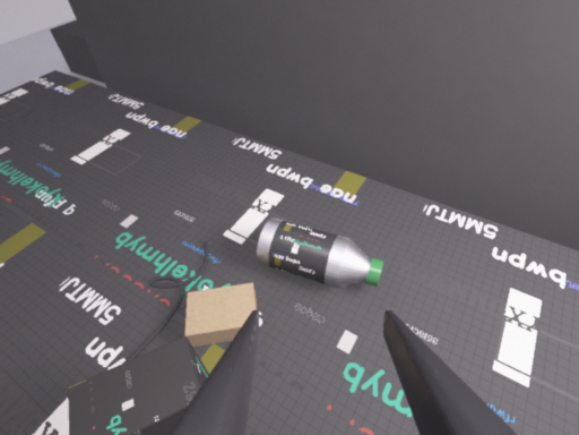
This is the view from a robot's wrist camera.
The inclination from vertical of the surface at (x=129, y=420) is 90°.
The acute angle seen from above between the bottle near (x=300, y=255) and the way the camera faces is 66°.
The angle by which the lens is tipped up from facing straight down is 43°.
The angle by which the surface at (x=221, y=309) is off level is 0°.
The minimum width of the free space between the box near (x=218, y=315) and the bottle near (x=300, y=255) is 30 millimetres.
